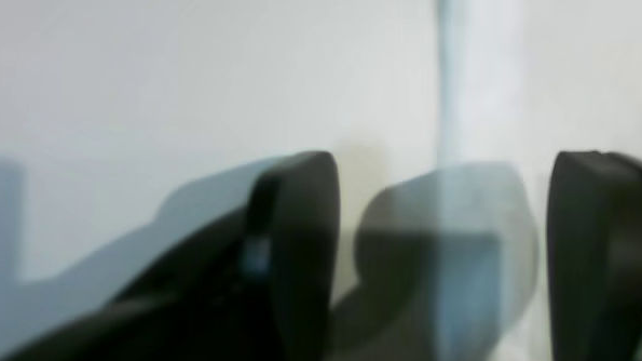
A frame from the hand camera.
> What is the depth value of the surface at (400, 78)? Answer in m.
0.139 metres
> How far is the surface at (258, 41) from where the picture was taken? Answer in m.
0.135 metres
> 0.2 metres — is the surface at (433, 237) closer than that to the camera?
yes
